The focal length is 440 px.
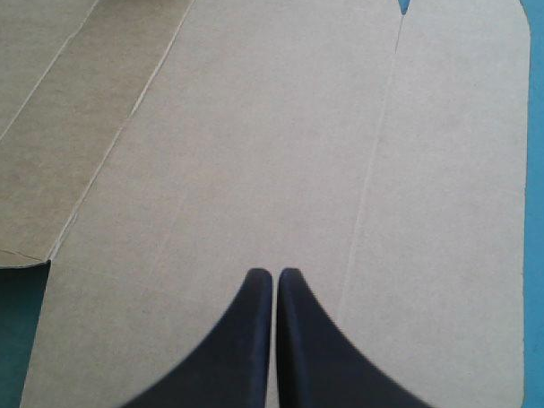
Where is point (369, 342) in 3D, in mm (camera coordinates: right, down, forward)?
(56, 78, 258)

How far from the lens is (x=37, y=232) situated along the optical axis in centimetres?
30.1

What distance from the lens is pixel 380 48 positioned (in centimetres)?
35.9

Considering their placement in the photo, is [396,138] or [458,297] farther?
[396,138]

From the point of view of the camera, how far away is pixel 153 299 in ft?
0.906

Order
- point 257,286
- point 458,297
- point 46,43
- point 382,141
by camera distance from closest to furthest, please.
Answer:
point 257,286 → point 458,297 → point 382,141 → point 46,43

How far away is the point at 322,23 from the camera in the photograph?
37.6 centimetres

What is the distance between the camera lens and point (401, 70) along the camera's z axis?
347 millimetres

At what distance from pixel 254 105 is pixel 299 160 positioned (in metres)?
0.061

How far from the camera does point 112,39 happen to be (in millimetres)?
382

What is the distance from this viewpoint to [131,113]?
34.3 centimetres

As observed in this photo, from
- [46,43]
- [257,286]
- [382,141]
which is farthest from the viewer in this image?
[46,43]

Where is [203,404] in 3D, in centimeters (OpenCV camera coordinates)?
(-0.9, 2.8, 6.3)

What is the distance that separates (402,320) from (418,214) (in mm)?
70

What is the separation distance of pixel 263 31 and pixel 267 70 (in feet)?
0.145

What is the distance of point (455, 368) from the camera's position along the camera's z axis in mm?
250

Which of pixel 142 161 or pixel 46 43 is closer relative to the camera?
pixel 142 161

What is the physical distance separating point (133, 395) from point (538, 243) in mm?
256

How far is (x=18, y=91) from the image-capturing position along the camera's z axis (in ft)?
1.180

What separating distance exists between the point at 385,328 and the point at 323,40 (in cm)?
23.5

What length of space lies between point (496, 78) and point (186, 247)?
263mm

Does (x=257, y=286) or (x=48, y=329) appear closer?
(x=257, y=286)

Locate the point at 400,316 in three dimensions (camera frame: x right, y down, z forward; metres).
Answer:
(0.075, 0.066, 0.264)
